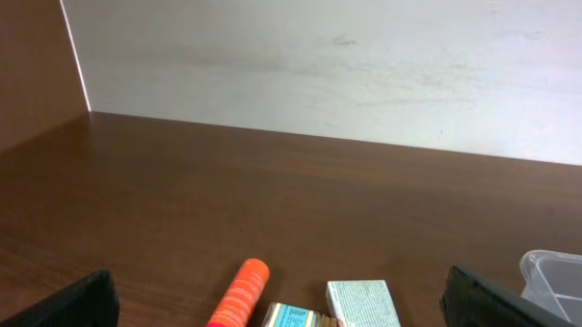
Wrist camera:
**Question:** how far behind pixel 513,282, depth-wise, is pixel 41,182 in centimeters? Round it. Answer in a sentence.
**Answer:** The depth of pixel 41,182 exceeds that of pixel 513,282 by 13 centimetres.

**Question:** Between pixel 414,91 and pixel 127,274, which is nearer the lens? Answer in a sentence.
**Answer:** In the depth comparison of pixel 127,274 and pixel 414,91, the closer one is pixel 127,274.

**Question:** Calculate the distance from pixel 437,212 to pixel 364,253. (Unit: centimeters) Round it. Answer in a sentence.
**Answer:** As the crow flies, pixel 437,212 to pixel 364,253 is 14 centimetres.

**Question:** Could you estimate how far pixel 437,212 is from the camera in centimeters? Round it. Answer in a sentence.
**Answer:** The camera's distance to pixel 437,212 comes out to 44 centimetres.

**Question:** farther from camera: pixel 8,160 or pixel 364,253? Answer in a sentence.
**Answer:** Comparing how far pixel 8,160 and pixel 364,253 are from the camera, the farther is pixel 8,160.

